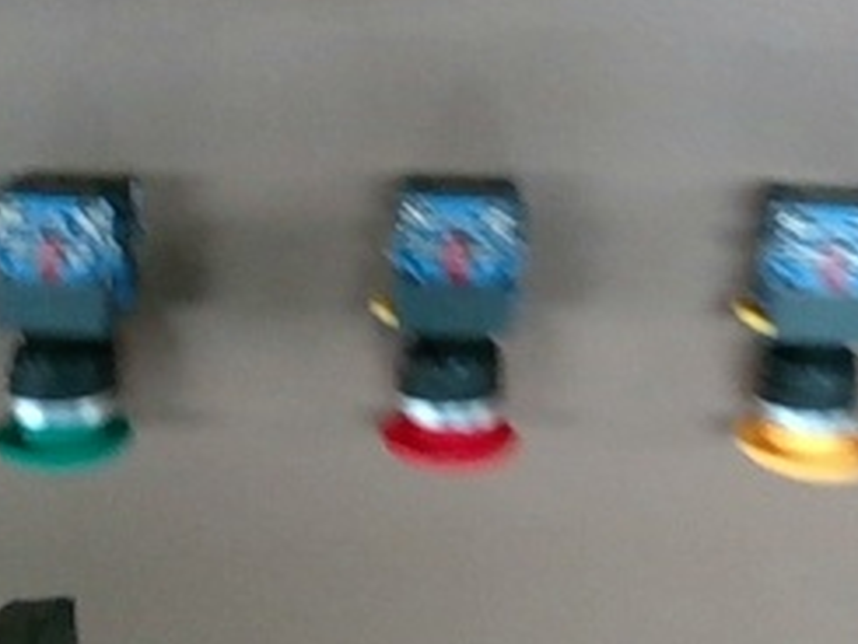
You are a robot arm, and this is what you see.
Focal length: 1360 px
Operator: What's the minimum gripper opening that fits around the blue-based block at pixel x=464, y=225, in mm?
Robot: Probably around 36 mm.
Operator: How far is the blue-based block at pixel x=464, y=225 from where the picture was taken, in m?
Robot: Estimated at 0.358 m.
